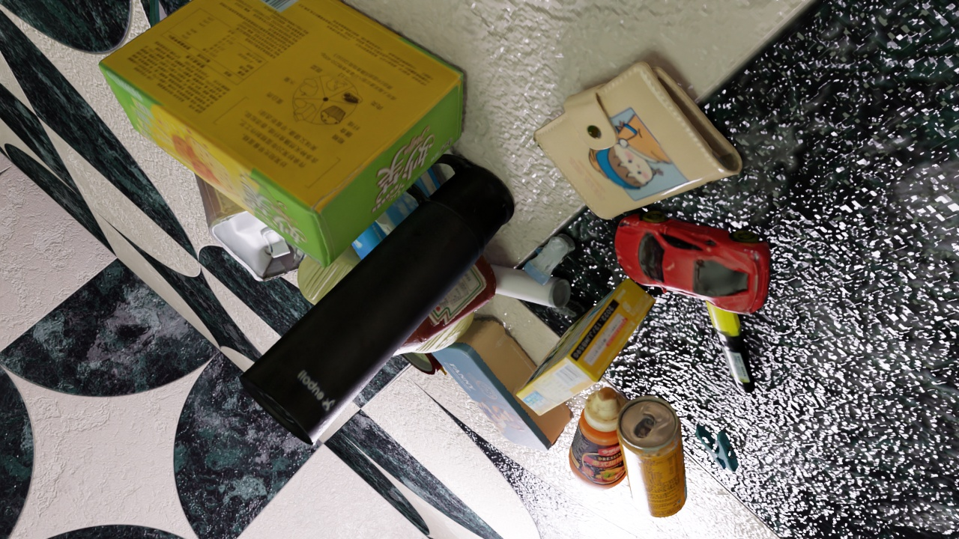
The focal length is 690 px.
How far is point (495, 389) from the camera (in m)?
0.75
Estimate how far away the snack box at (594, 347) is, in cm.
56.9
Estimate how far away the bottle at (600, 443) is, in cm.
70.7
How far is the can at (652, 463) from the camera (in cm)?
66.6
